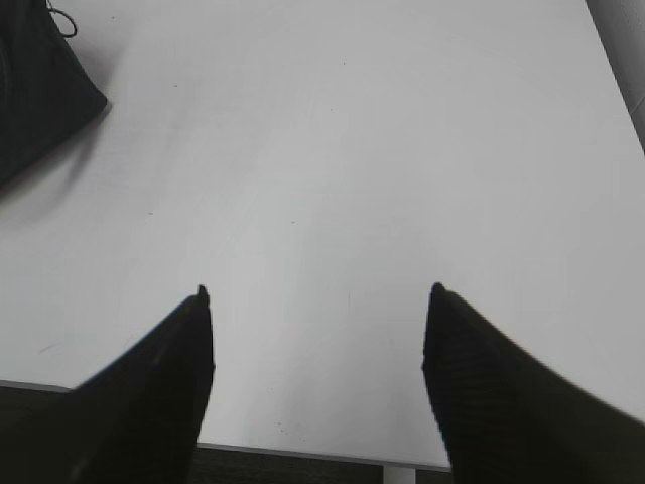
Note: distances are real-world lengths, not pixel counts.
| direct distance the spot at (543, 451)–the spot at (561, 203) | 401 millimeters |
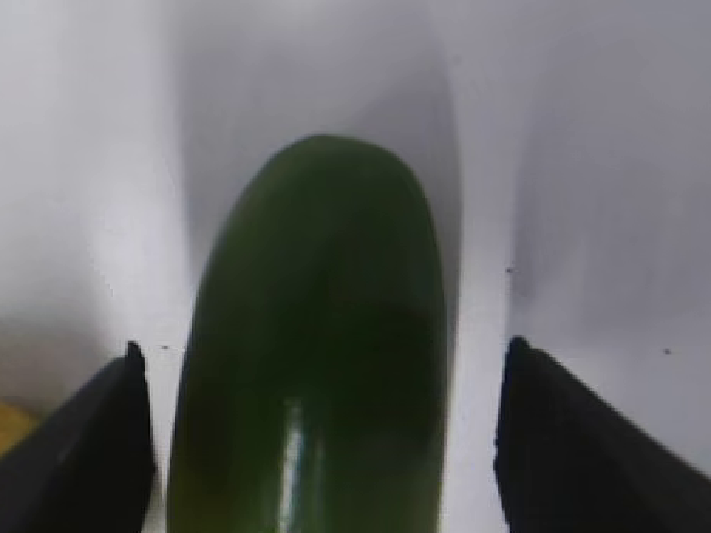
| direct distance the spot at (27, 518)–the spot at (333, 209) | 68 millimeters |
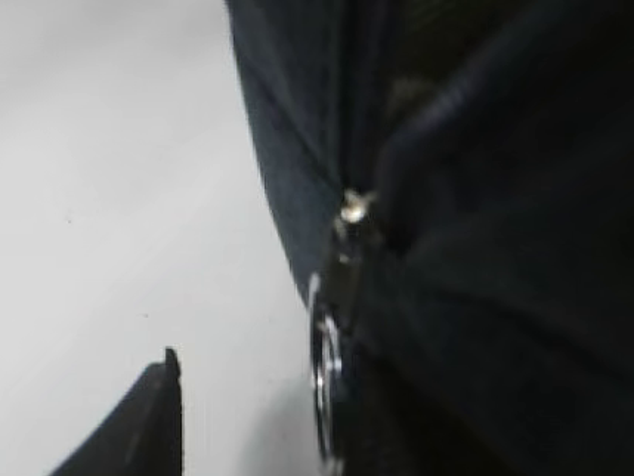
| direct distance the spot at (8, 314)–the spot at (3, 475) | 45 millimeters |
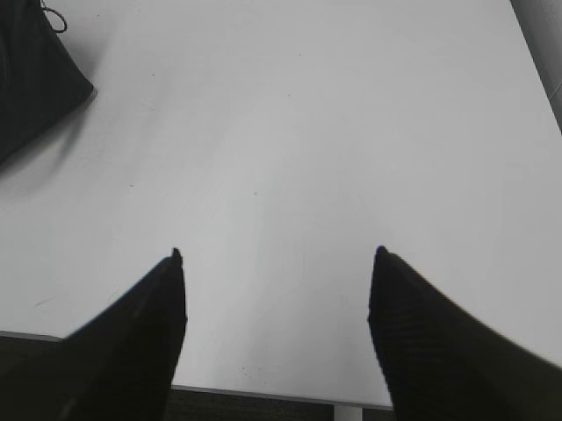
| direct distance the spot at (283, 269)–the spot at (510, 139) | 281 millimeters |
